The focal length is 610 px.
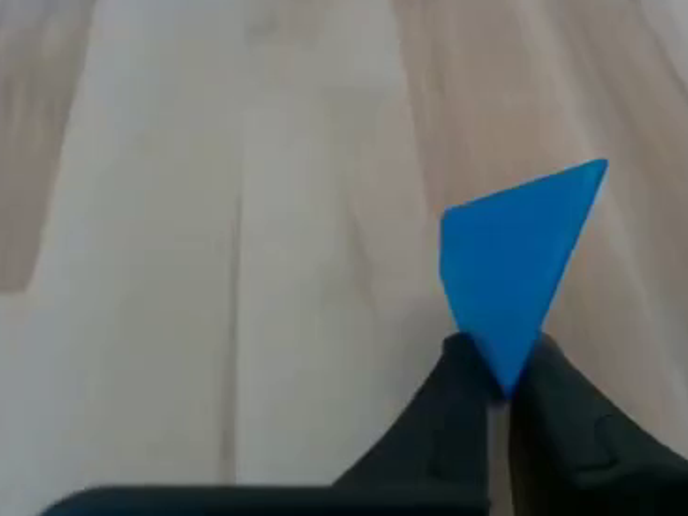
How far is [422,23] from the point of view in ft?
0.585

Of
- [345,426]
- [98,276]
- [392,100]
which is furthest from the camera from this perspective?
[392,100]

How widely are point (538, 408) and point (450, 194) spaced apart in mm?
77

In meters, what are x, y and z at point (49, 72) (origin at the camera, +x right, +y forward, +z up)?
(-0.079, 0.176, 0.051)

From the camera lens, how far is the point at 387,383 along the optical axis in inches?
4.64

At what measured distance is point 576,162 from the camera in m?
0.145

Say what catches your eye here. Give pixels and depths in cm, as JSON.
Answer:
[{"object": "small blue block", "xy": [518, 261], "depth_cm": 9.3}]

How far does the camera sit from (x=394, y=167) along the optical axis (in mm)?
148

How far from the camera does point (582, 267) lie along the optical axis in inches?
5.05

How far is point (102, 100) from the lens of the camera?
0.168 m

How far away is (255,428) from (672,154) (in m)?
0.119

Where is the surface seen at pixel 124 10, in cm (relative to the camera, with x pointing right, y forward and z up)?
(-6.4, 18.9, 7.4)

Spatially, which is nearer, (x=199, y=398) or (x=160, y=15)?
(x=199, y=398)

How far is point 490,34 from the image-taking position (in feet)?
0.569

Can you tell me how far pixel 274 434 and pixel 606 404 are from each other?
2.49 inches

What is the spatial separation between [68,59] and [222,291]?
0.092m

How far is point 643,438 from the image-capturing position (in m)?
0.064

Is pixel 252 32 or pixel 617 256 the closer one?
pixel 617 256
